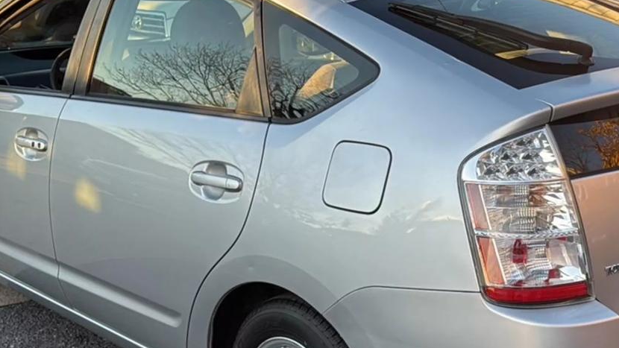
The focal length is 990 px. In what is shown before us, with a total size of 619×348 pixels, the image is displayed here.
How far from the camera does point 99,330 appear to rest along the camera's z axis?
3554 millimetres

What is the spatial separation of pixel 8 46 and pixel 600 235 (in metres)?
3.35

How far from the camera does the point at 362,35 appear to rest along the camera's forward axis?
2710 mm

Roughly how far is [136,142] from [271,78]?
55 centimetres

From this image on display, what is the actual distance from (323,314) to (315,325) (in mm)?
71

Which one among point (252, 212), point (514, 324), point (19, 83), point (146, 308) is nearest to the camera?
point (514, 324)

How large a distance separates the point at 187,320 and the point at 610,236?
1.36 meters

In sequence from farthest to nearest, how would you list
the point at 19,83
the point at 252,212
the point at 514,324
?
the point at 19,83 → the point at 252,212 → the point at 514,324

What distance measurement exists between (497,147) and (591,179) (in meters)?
0.24

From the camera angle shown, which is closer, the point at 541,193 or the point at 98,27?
the point at 541,193

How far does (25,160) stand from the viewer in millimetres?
3742

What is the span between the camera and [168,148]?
306 centimetres

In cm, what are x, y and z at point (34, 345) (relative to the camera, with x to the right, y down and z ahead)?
(-113, 72, 426)

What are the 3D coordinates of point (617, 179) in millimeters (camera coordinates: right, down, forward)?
(742, 12, 2328)

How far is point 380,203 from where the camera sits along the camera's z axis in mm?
2417

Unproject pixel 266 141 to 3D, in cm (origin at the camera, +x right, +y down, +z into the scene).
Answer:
(-11, -9, 277)

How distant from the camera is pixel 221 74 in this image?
3086mm

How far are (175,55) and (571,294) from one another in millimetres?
1616

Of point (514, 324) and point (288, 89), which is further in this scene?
point (288, 89)

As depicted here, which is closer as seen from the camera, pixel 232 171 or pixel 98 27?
pixel 232 171

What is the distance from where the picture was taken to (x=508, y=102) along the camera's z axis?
2.34 metres

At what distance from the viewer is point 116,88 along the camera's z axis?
3445 mm

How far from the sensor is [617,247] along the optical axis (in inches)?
90.9
